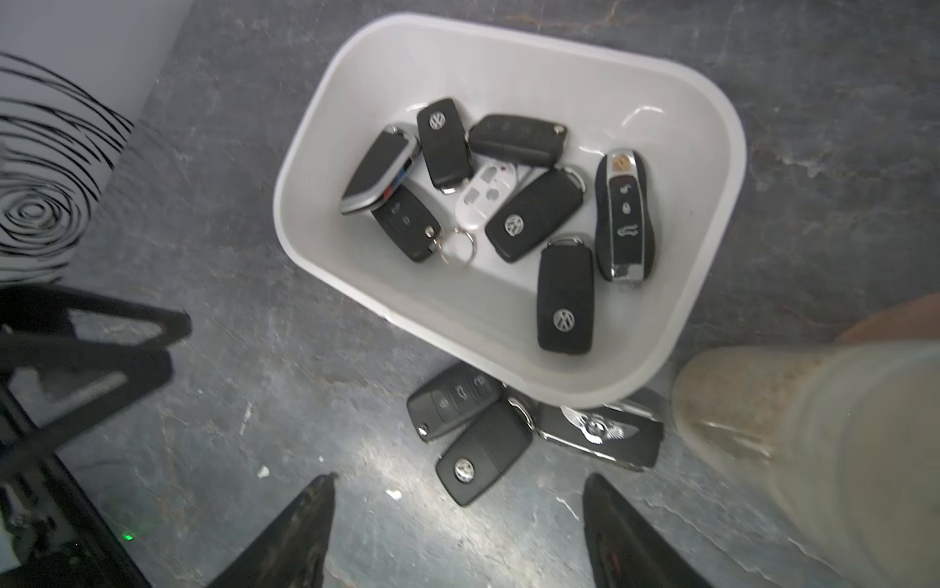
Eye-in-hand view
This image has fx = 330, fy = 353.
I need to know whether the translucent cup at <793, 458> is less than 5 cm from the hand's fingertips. No.
